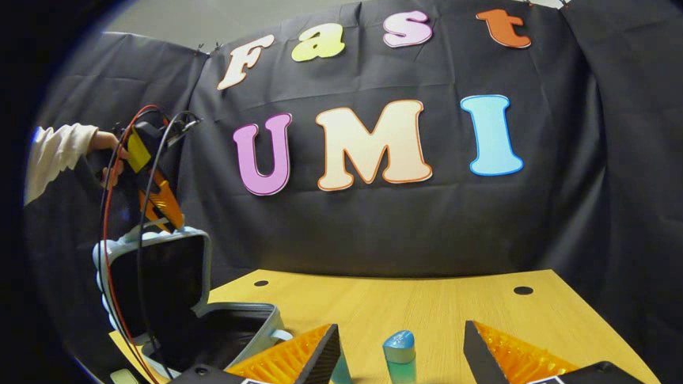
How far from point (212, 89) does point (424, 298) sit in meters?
1.497

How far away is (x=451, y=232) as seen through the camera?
71.5 centimetres

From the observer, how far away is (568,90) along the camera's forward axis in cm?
54.7

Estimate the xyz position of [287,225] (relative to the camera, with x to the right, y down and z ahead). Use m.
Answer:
(-0.201, 0.132, 0.915)

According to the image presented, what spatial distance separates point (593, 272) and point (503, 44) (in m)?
1.029

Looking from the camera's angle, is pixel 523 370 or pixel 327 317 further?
pixel 327 317

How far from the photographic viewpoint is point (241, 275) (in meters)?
1.034

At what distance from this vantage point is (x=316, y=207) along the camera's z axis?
86.8 centimetres

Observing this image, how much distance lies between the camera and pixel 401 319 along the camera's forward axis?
51.1 centimetres

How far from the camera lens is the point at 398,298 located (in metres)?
0.621

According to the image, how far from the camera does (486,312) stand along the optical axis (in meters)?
0.458

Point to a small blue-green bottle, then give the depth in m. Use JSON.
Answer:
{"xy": [400, 364], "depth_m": 0.235}

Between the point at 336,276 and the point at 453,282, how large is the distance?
1.326 feet

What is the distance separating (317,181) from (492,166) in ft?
1.872

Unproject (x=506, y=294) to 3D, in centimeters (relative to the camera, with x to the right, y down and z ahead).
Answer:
(42.2, 30.4, 51.4)

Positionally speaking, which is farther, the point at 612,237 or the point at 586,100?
the point at 586,100

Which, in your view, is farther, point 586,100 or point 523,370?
point 586,100

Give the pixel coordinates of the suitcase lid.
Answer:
(155, 284)

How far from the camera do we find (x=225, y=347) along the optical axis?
1.352 ft
